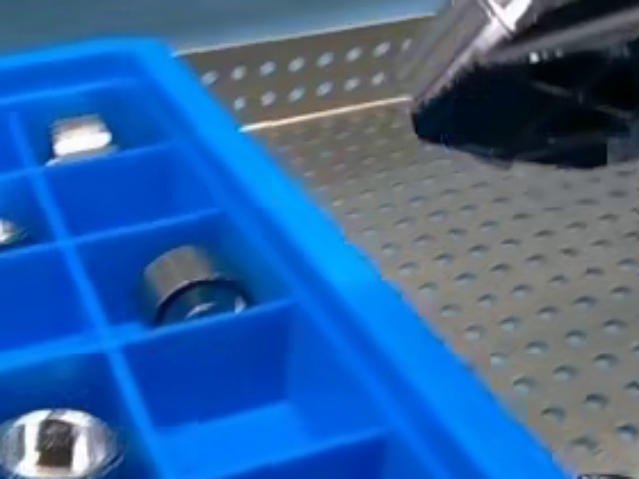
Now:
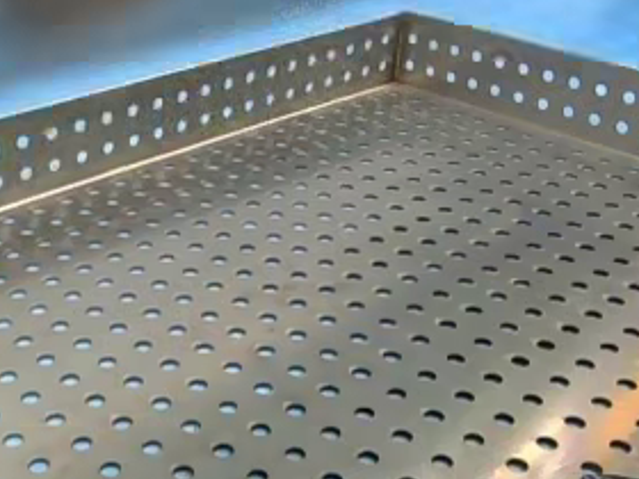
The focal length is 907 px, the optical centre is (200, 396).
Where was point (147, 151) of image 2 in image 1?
hidden
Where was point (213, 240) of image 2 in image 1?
hidden
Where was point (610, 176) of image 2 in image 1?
out of view
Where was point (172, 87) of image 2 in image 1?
hidden
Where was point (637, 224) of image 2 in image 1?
out of view
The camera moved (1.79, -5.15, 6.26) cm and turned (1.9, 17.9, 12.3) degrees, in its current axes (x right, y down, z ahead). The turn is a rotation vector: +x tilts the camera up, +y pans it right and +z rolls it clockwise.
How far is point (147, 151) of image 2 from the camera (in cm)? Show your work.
In image 1: hidden, so can't triangulate
Depth by eye: about 44.9 cm
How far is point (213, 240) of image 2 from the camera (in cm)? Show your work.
In image 1: hidden, so can't triangulate
Depth by eye: about 38.1 cm
